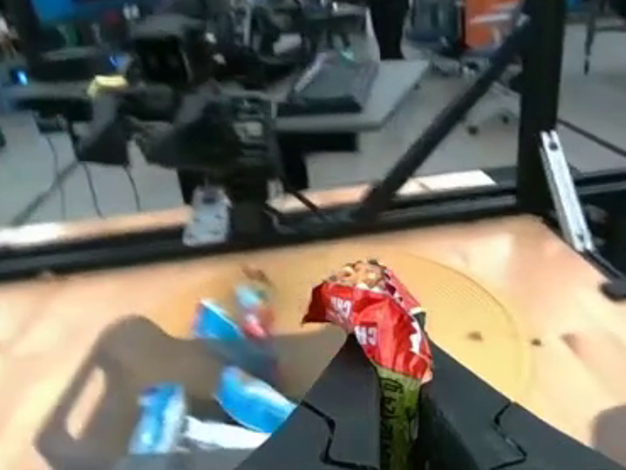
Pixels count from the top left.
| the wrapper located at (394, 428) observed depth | 3.3 inches |
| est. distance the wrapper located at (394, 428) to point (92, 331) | 21.0 inches |
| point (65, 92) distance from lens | 43.7 inches |
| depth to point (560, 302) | 20.4 inches |
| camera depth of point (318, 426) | 2.7 inches |
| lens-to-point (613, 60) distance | 199.1 inches |
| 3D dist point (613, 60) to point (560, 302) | 215.8 inches |
